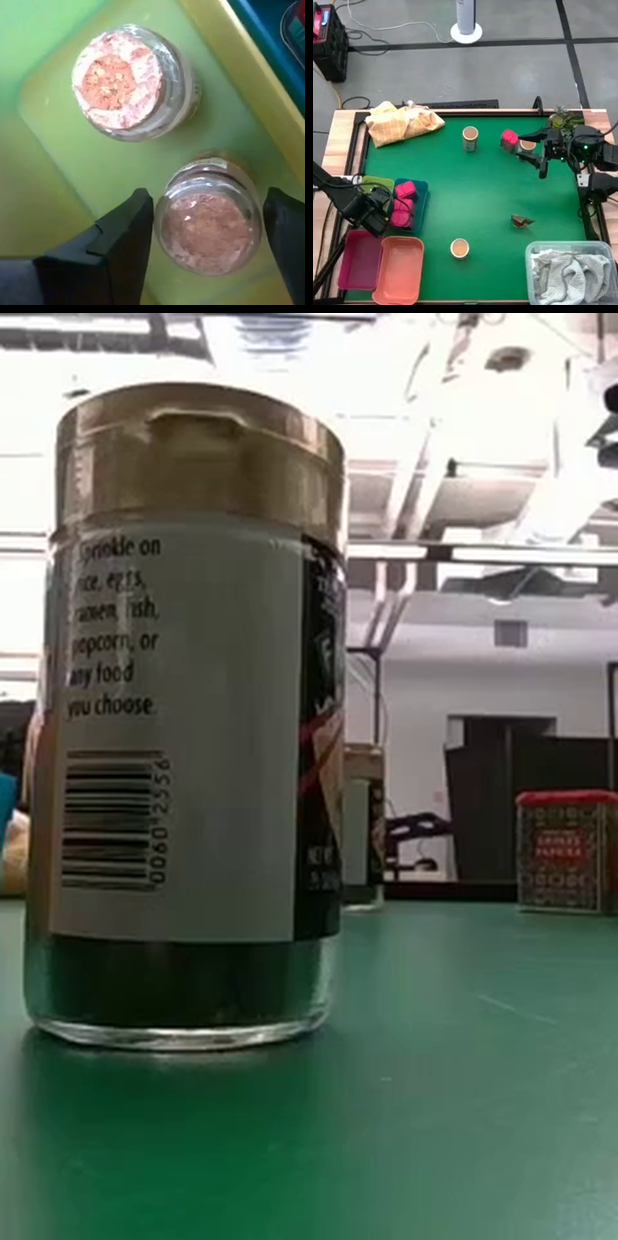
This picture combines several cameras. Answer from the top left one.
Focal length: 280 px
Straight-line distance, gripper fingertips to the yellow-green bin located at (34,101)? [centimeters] 12.5 centimeters from the fingertips.
